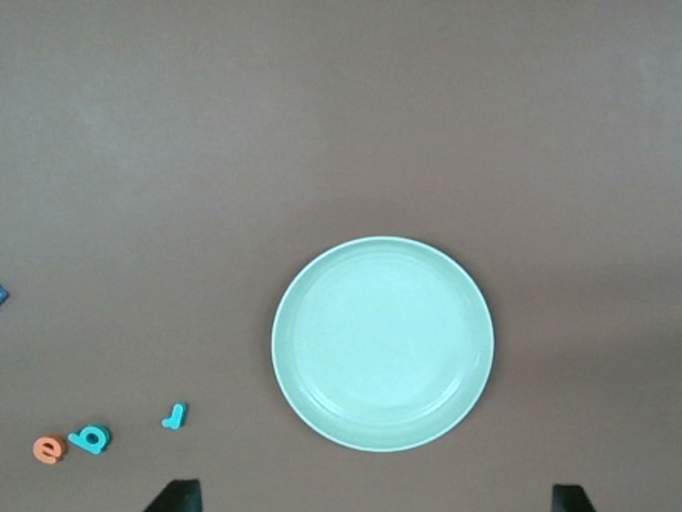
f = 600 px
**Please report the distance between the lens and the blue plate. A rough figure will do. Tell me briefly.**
22 inches, roughly.

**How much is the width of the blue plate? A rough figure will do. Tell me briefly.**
roughly 8 inches

